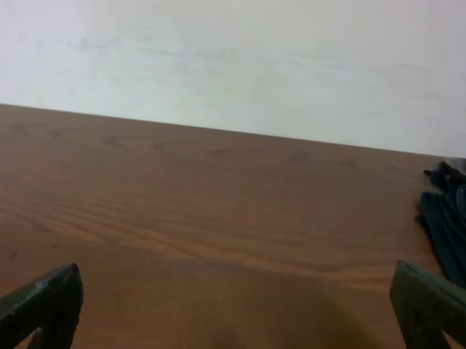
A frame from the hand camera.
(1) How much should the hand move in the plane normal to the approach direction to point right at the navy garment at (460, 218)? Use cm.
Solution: To line the gripper up with the navy garment at (460, 218) in its own frame, it should move 25.0 cm right and 11.9 cm down.
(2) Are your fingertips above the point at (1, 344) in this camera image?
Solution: Yes.
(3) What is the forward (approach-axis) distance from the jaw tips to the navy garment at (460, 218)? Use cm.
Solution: To be level with the navy garment at (460, 218), the gripper must still advance 22.5 cm.
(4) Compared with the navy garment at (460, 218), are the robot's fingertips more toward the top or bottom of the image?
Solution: The robot's fingertips are nearer the bottom of the image than the navy garment at (460, 218).
